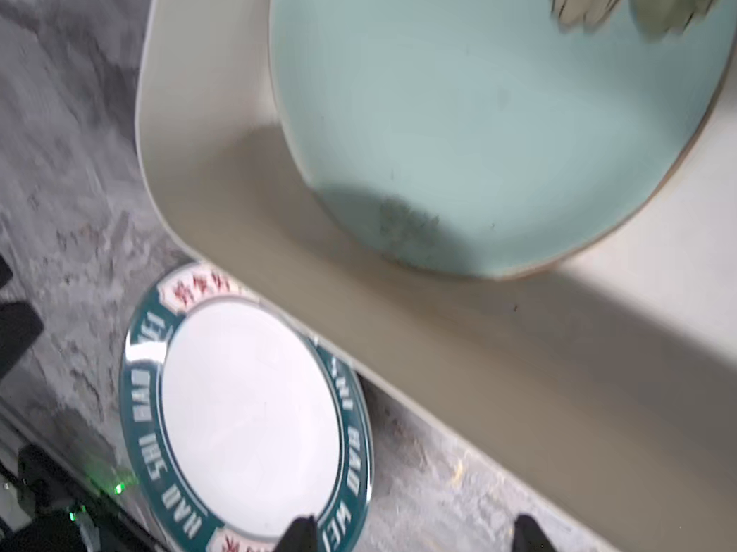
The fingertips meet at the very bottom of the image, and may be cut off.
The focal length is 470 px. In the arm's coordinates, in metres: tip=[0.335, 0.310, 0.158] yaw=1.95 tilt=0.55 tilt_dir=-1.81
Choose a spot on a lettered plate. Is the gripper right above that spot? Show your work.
Lettered plate: at (245, 422)
Spot straight below the gripper: (547, 343)
Error right in the image ≈ -0.166 m
Error up in the image ≈ -0.059 m
Image right, in the arm's axes = (cos(yaw), sin(yaw)) = (cos(1.95), sin(1.95)) = (-0.370, 0.929)
Image up, in the arm's axes = (-sin(yaw), cos(yaw)) = (-0.929, -0.370)
Move = error right · image right + error up · image up = -0.166 · (-0.370, 0.929) + (-0.059) · (-0.929, -0.370) = (0.116, -0.132) m
Goal = tip + move = (0.335, 0.310) + (0.116, -0.132) = (0.451, 0.178) m
Length of the move = √(0.116² + (-0.132)²) = 0.176 m
Lined up (within 0.02 m)? 0.176 ≥ 0.02, so no
